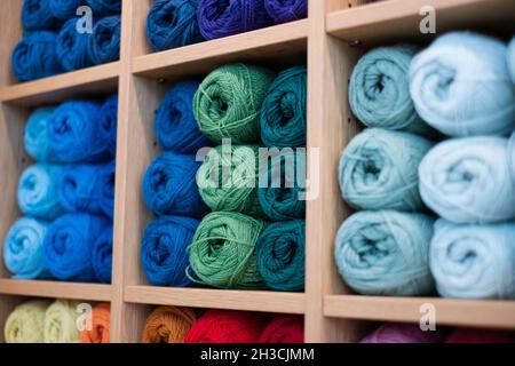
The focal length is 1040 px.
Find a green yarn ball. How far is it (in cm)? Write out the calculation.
Pixel: (232, 102)
Edge pixels: (211, 138), (253, 65)
Size in pixels = √((253 - 211)² + (138 - 65)²) = 84 px
Actual size ≈ 7.9 cm
Distance = focal length · actual size / size in pixels = 1040 · 7.9 / 84 = 97.8 cm
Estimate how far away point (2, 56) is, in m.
1.22
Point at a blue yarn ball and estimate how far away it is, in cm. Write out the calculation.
Pixel: (180, 120)
Edge pixels: (177, 82), (181, 152)
Size in pixels = √((181 - 177)² + (152 - 82)²) = 70 px
Actual size ≈ 6.9 cm
Distance = focal length · actual size / size in pixels = 1040 · 6.9 / 70 = 102.5 cm
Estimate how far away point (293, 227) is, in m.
0.93
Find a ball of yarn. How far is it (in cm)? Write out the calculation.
Pixel: (386, 253)
Edge pixels: (334, 243), (428, 262)
Size in pixels = √((428 - 334)² + (262 - 243)²) = 96 px
Actual size ≈ 7.9 cm
Distance = focal length · actual size / size in pixels = 1040 · 7.9 / 96 = 85.6 cm
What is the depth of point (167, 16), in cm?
104.0
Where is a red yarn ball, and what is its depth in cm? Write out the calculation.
Pixel: (227, 327)
Edge pixels: (188, 332), (266, 324)
Size in pixels = √((266 - 188)² + (332 - 324)²) = 78 px
Actual size ≈ 7.3 cm
Distance = focal length · actual size / size in pixels = 1040 · 7.3 / 78 = 97.3 cm
